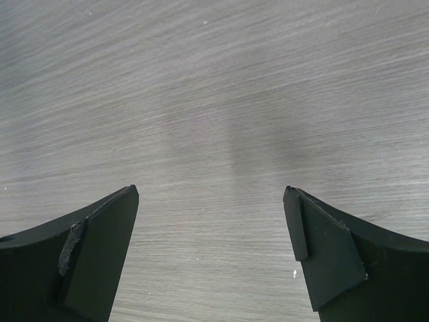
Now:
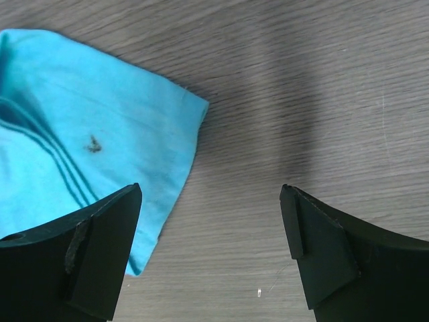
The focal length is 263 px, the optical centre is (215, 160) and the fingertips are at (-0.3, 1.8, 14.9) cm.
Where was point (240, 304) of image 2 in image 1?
[279, 283]
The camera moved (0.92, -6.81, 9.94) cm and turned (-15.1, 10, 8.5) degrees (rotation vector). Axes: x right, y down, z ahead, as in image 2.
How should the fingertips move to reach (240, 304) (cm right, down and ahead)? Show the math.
Match in image 1: (279, 283)
Lens distortion: small
Without the rotation = (279, 283) rotated by (15.1, -10, -8.5) degrees = (240, 198)
Shift in y = 198 - 304 = -106 px
Pixels from centre = 198 - 160 = 38 px
Depth = (focal length * move down - pixels from centre * move ahead) / shift = (263 * (-6.81) - 38 * 9.94) / (-106) = (-1791.03 - 377.72) / (-106) = -2168.75 / (-106) = 20.5 cm
Right of the camera = (x - centre x) * depth / focal length = (240 - 215) * 20.5 / 263 = 1.9 cm
Down from the camera = (y - centre y) * depth / focal length = (304 - 160) * 20.5 / 263 = 11.2 cm
From the fingertips = (right, down, depth) - fingertips = (1.9, 11.2, 20.5) - (-0.3, 1.8, 14.9) = (2.2, 9.4, 5.6) cm
Would closing now pinch that exact spot? no
